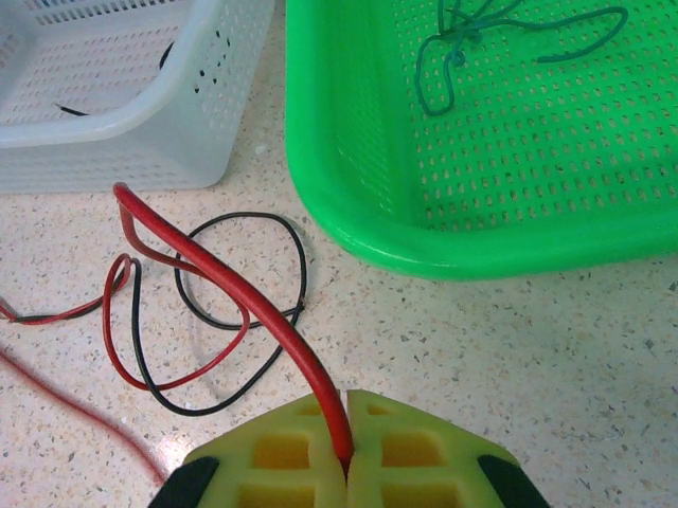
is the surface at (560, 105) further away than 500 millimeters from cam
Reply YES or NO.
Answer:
NO
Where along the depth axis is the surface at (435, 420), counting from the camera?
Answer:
76 millimeters
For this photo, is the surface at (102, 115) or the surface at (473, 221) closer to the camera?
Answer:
The surface at (102, 115)
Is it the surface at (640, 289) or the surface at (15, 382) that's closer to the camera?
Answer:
The surface at (640, 289)
